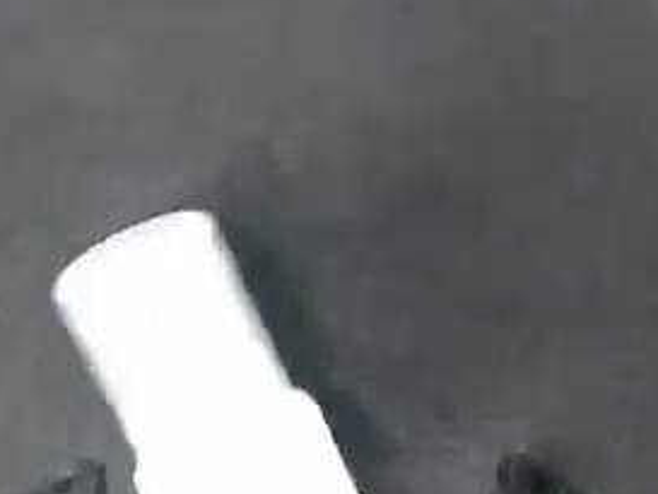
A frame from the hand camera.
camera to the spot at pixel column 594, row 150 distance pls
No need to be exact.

0.12 metres

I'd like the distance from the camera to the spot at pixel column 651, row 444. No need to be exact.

0.13 metres

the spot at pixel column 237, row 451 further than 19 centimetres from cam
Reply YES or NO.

NO

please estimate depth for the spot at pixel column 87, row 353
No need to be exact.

0.12 metres

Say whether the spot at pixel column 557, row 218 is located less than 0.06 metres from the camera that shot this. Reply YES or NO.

NO

